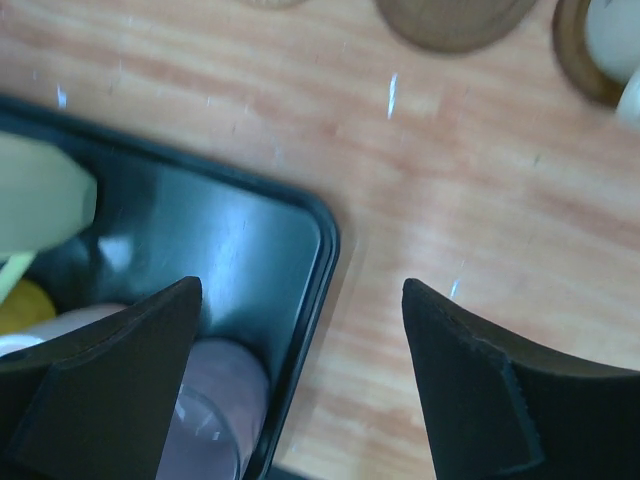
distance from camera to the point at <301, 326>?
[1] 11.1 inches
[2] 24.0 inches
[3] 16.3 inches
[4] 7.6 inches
[1] 11.1 inches
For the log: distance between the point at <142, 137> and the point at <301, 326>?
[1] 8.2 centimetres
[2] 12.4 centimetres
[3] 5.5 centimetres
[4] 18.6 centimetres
[4] 18.6 centimetres
